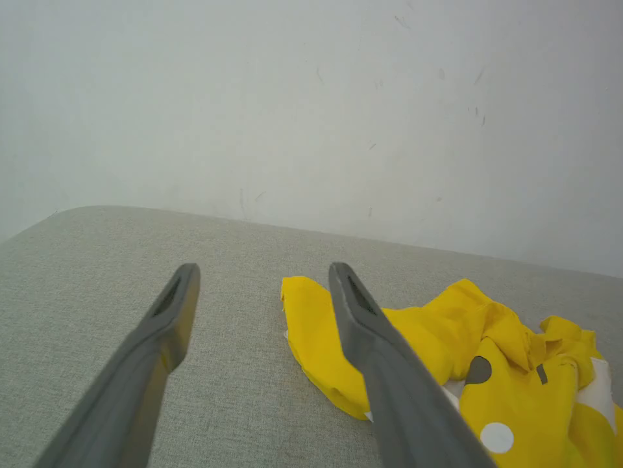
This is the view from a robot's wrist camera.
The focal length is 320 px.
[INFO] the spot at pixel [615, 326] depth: 393 mm
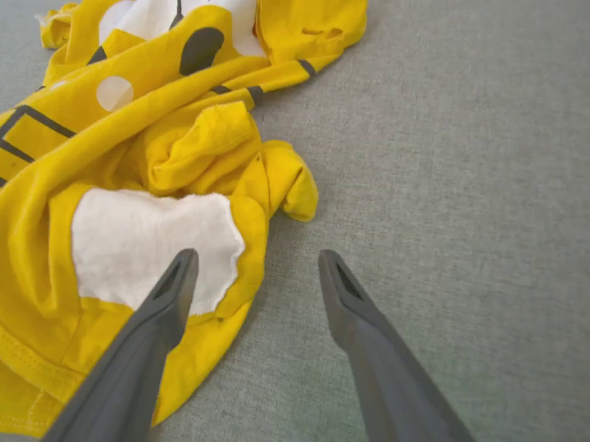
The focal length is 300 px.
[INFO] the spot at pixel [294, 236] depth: 142 mm
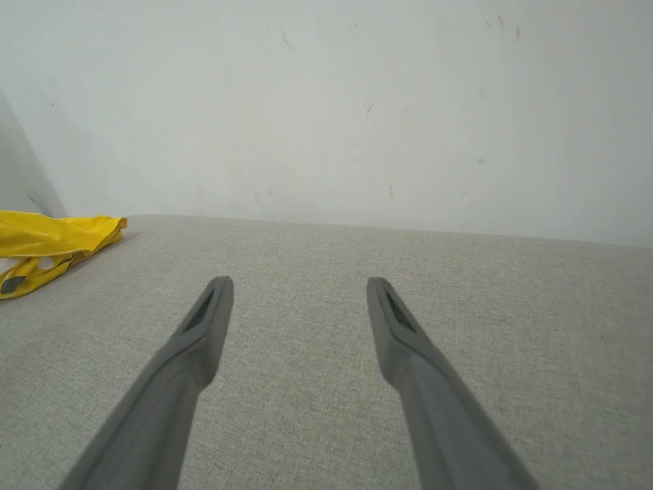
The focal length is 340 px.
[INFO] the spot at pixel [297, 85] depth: 509 mm
